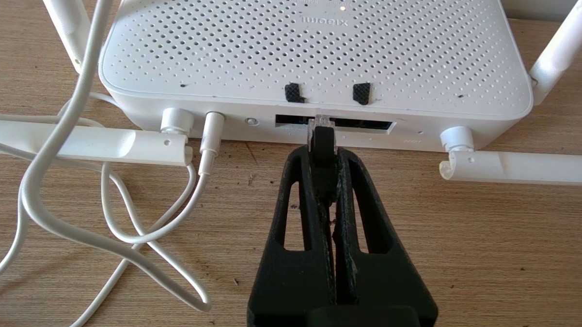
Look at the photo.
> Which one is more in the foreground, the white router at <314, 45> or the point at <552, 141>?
The white router at <314, 45>
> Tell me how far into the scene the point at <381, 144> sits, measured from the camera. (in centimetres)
16.0 cm
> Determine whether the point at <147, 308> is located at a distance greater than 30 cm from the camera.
No
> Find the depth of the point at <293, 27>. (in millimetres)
147 mm
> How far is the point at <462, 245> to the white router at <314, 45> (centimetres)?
11.6 cm
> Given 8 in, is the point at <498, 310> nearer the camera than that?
Yes
